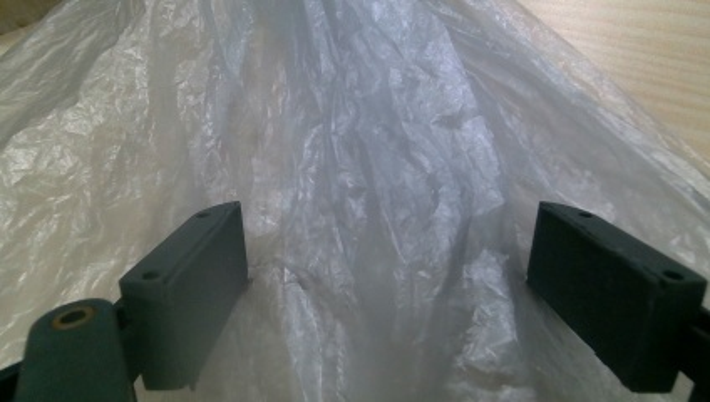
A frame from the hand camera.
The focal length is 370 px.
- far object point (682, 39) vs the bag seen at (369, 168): point (682, 39)
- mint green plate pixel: Not found
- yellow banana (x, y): Not in the image
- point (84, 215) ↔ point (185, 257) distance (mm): 55
